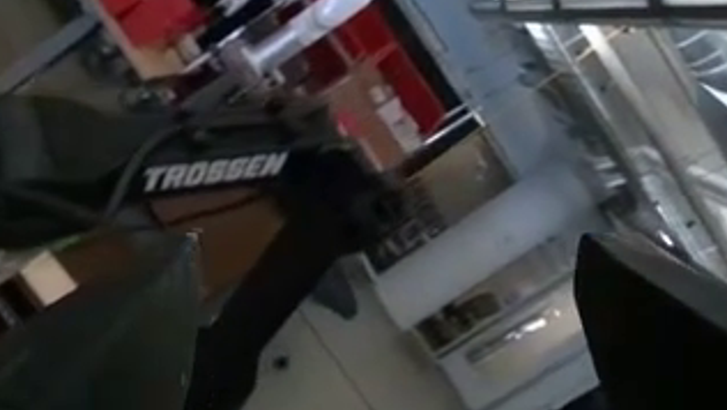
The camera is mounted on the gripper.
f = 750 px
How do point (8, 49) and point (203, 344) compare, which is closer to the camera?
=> point (203, 344)
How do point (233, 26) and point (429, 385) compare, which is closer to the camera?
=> point (233, 26)
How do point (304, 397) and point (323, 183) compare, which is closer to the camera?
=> point (323, 183)
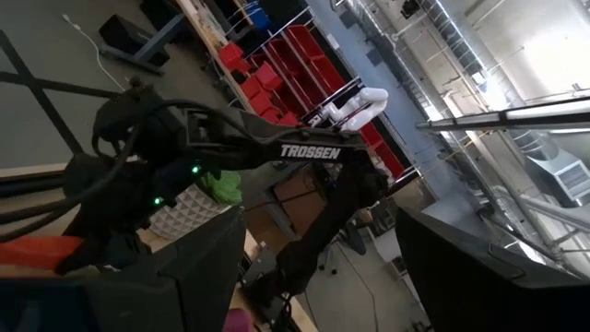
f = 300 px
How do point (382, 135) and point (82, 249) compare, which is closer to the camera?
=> point (82, 249)
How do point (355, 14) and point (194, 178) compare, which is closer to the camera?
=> point (194, 178)
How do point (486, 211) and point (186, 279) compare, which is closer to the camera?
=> point (186, 279)
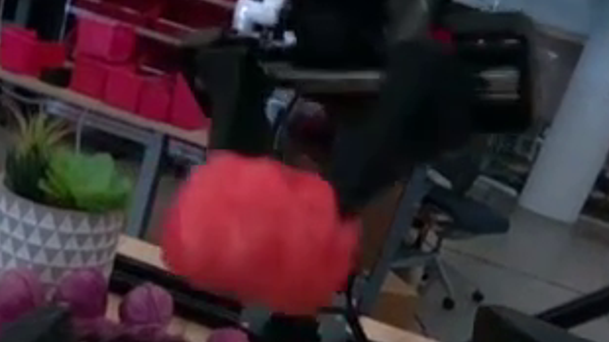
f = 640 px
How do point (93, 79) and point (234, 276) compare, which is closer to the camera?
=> point (234, 276)
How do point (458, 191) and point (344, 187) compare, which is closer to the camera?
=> point (344, 187)
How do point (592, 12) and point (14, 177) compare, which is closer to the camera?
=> point (14, 177)
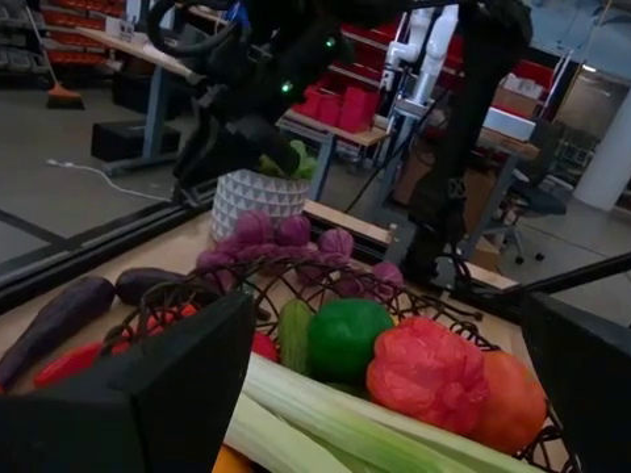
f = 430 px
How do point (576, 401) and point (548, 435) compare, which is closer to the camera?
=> point (576, 401)
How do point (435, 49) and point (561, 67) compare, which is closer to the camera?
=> point (435, 49)
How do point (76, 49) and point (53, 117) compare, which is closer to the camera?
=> point (53, 117)
